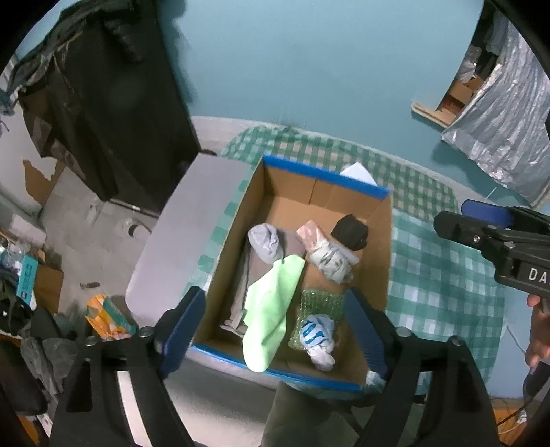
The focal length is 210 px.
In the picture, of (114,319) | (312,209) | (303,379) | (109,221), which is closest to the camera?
(303,379)

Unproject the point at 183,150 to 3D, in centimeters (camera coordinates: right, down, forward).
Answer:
(-48.7, -43.7, 100.7)

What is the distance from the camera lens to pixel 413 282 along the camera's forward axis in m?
0.36

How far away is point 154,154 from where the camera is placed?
0.79 meters

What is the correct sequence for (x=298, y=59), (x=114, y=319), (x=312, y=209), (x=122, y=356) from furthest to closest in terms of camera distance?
(x=114, y=319)
(x=298, y=59)
(x=312, y=209)
(x=122, y=356)

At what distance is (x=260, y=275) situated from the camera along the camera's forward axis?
33.4cm

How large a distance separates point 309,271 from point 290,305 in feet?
0.23

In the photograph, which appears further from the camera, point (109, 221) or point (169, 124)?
point (109, 221)

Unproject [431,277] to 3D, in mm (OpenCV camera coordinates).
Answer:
(350, 102, 363)

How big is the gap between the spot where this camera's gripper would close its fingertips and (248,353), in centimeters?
14.6

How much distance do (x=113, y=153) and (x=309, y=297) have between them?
776 mm

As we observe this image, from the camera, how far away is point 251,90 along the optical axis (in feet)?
2.46

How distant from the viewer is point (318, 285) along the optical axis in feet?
1.18

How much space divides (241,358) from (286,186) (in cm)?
30.0

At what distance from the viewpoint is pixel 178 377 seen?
0.68 metres

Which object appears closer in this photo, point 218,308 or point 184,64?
point 218,308

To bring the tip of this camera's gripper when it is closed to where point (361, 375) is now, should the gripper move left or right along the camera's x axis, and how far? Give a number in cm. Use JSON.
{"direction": "right", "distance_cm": 11.7}

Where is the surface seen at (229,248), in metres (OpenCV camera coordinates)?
(-0.062, 0.024, 0.292)

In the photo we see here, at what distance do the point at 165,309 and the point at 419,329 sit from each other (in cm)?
49.9

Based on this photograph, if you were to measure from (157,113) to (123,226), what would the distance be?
33.49 inches

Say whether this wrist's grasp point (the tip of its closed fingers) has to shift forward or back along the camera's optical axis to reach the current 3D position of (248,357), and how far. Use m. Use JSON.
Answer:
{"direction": "forward", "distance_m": 0.086}

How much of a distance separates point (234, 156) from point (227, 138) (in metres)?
0.27

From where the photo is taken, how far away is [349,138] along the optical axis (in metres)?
0.86

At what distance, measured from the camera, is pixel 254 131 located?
0.92 metres

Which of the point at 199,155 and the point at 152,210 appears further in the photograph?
the point at 152,210

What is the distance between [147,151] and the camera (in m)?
0.73

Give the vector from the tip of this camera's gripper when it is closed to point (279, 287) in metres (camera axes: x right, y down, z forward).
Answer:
(0.009, 0.045, 0.165)
